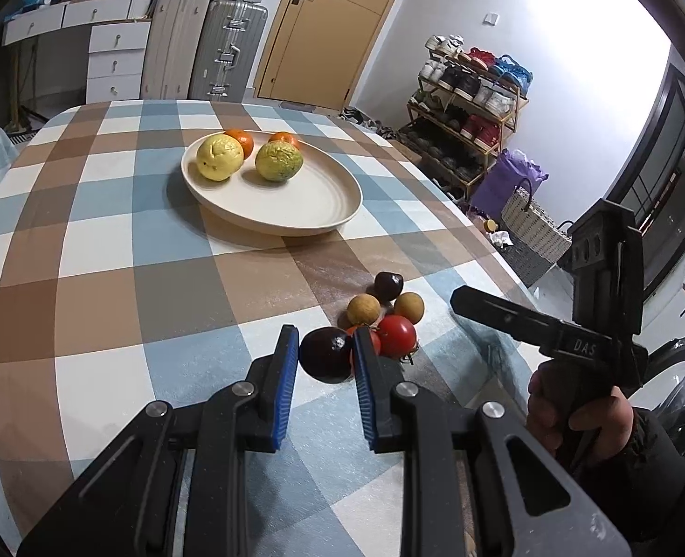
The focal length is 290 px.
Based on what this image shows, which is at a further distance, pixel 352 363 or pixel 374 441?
pixel 352 363

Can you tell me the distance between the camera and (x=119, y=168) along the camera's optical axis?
22.5 cm

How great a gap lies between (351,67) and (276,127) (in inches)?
91.52

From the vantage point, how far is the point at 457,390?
21.4 centimetres

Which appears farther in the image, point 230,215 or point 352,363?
point 230,215

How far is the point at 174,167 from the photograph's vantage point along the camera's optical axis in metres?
0.26

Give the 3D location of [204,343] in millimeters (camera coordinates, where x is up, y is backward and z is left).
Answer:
(-42, -162, 86)

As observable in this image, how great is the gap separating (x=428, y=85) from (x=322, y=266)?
77.93 inches

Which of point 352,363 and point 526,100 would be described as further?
point 526,100

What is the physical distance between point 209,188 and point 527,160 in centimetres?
158.2

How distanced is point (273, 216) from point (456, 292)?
0.18 m

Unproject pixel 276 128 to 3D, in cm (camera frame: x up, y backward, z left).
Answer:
(25.0, -42.5, 10.9)

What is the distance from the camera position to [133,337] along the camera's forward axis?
0.14m

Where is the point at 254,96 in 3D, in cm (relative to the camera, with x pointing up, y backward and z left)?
(146.5, -190.9, 69.6)

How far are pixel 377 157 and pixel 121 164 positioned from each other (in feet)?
1.39

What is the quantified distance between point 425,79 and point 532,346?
177.5 cm

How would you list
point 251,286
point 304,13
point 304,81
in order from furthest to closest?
point 304,81, point 304,13, point 251,286

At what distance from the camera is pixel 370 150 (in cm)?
51.1

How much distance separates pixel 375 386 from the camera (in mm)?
85

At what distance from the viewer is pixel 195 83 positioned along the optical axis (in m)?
1.19

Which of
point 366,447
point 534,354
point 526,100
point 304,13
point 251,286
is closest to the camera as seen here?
point 366,447

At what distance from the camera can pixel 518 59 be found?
1159 mm

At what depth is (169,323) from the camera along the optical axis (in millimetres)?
159
